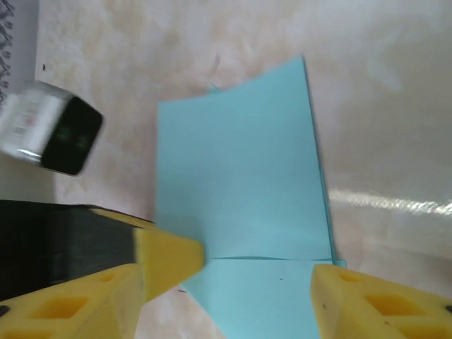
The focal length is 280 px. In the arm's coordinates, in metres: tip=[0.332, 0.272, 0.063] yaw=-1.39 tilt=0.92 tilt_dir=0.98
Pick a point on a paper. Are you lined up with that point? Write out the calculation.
Paper: pixel (241, 188)
Spot straight below the gripper: (306, 256)
Offset right in the picture ~ -0.039 m
Offset up in the picture ~ 0.035 m
Picture right, in the arm's axes = (cos(yaw), sin(yaw)) = (cos(-1.39), sin(-1.39)) = (0.180, -0.984)
Picture up, in the arm's axes = (-sin(yaw), cos(yaw)) = (0.984, 0.180)
Move = offset right * picture right + offset up * picture up = -0.039 * (0.180, -0.984) + 0.035 * (0.984, 0.180) = (0.027, 0.045) m
Target = tip + move = (0.332, 0.272) + (0.027, 0.045) = (0.359, 0.317) m
Length of the move = sqrt(0.027**2 + 0.045**2) = 0.052 m
Lined up (within 0.02 m)? 0.052 >= 0.02, so no
